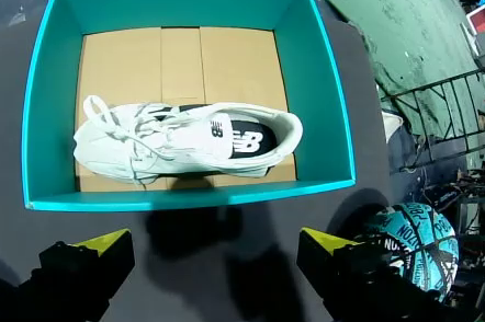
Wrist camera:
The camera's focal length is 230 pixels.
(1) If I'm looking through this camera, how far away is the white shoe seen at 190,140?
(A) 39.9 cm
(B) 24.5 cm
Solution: B
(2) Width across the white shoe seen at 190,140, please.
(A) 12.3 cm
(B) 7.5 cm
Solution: B
